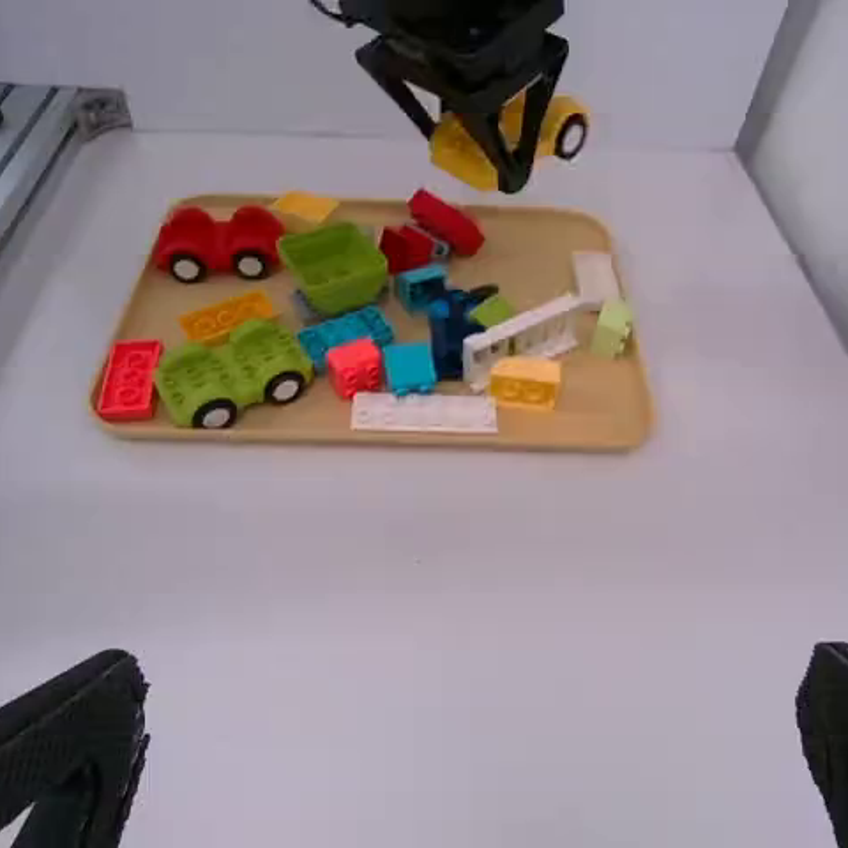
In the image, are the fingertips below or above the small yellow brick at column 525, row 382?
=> below
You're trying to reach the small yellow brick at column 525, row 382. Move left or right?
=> right
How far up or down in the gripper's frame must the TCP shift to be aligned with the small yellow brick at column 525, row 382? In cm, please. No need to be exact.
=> down 10
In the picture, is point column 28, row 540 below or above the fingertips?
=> above
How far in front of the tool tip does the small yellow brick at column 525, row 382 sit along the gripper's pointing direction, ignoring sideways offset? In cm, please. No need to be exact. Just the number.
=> 37
